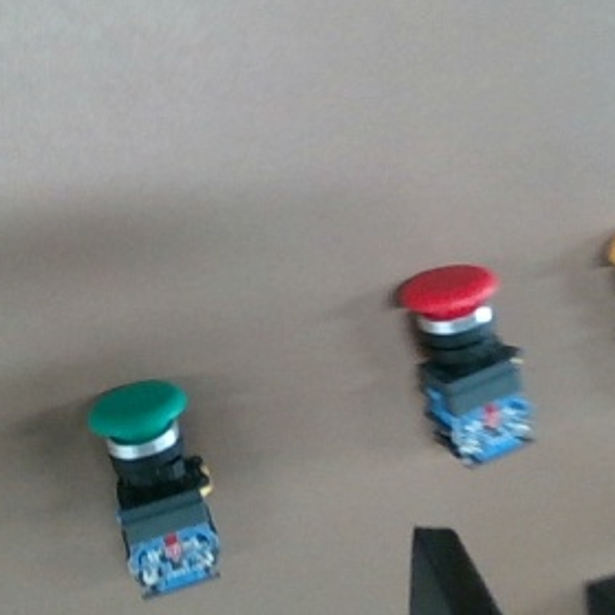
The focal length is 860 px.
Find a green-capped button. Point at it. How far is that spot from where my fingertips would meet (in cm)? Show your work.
Where the fingertips would meet: pixel (169, 549), depth ≈ 16.4 cm
Green-capped button: pixel (135, 413), depth ≈ 32.8 cm
Ahead = object depth − fingertip depth = 32.8 − 16.4 = 16.4 cm
Right of the fingertips ≈ -2.4 cm
Down from the fingertips ≈ 0.7 cm
Total distance = √(ahead² + right² + down²) = √(16.4² + (-2.4)² + 0.7²) = 16.6 cm
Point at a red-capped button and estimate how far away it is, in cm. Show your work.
Location: (448, 292)
Opposite edges: (400, 292), (494, 292)
Size in the image = 494 − 400 = 94 px
True size ≈ 3.9 cm
Distance = focal length × true size / size in the image = 860 × 3.9 / 94 = 35.7 cm
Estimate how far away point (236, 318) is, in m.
0.36
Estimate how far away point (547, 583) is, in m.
0.40
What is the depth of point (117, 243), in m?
0.34
